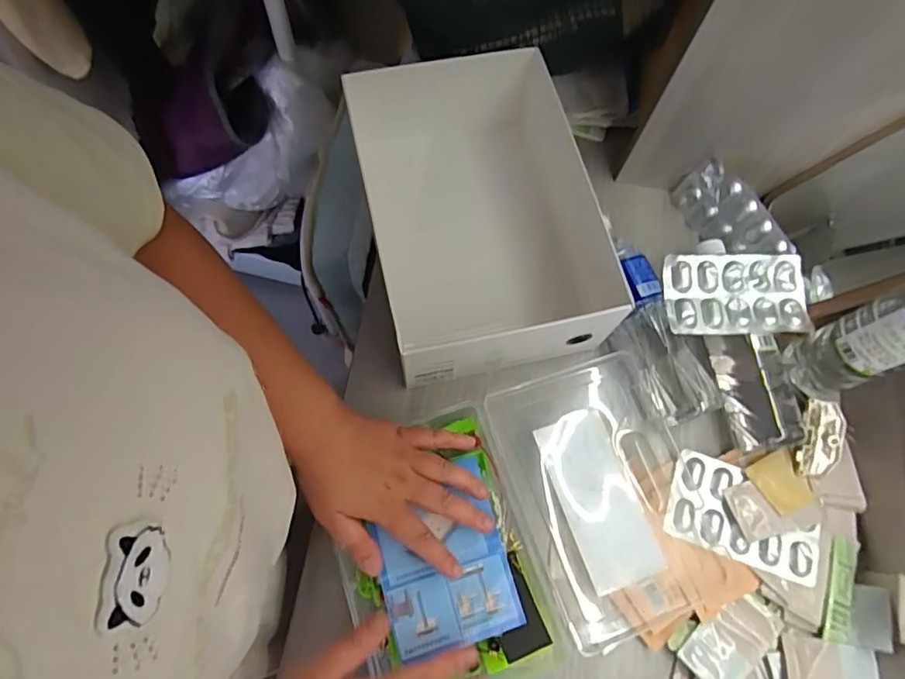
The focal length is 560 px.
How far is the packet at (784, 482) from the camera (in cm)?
51.7
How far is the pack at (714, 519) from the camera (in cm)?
51.2
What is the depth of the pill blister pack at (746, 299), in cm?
54.1
